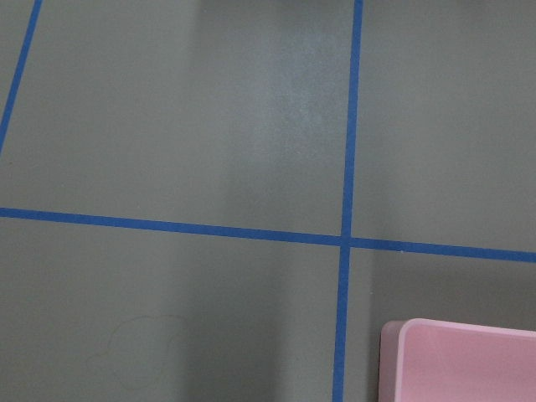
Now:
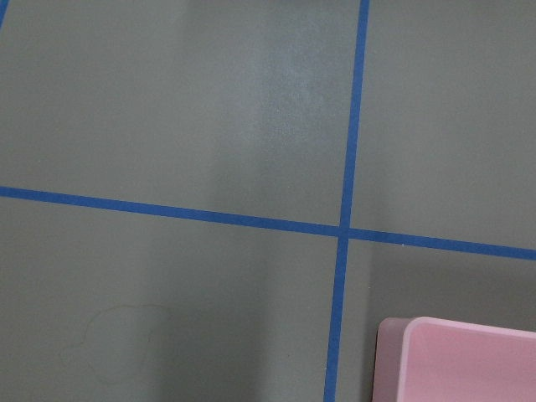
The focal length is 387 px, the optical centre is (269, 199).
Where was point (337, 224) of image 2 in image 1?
[338, 234]
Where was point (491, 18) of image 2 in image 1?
[478, 33]
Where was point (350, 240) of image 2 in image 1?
[351, 249]
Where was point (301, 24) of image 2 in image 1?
[299, 48]
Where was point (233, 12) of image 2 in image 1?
[235, 41]
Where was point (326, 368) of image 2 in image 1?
[333, 370]
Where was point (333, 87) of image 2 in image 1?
[331, 106]
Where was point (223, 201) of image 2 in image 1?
[231, 216]
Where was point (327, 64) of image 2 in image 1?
[324, 84]
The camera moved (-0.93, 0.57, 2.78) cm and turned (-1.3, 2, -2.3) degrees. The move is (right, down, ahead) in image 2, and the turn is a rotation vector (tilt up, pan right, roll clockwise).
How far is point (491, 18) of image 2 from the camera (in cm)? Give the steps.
Same point in image 1: (478, 33)
Lens distortion: small
Corrected for the turn = (478, 33) rotated by (1.3, -2, 2.3) degrees = (469, 34)
Parallax in x = 469 - 491 = -22 px
Pixels from centre = 469 - 269 = 200 px
Depth = (focal length · move right - pixels from centre · move ahead) / parallax = (387 · (-0.93) - 200 · 2.78) / (-22) = (-359.91 - 556) / (-22) = -915.91 / (-22) = 41.6 cm
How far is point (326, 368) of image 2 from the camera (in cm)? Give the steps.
Same point in image 1: (333, 370)
Lens distortion: small
Corrected for the turn = (333, 370) rotated by (1.3, -2, 2.3) degrees = (312, 361)
Parallax in x = 312 - 326 = -14 px
Pixels from centre = 312 - 269 = 43 px
Depth = (focal length · move right - pixels from centre · move ahead) / parallax = (387 · (-0.93) - 43 · 2.78) / (-14) = (-359.91 - 119.54) / (-14) = -479.45 / (-14) = 34.2 cm
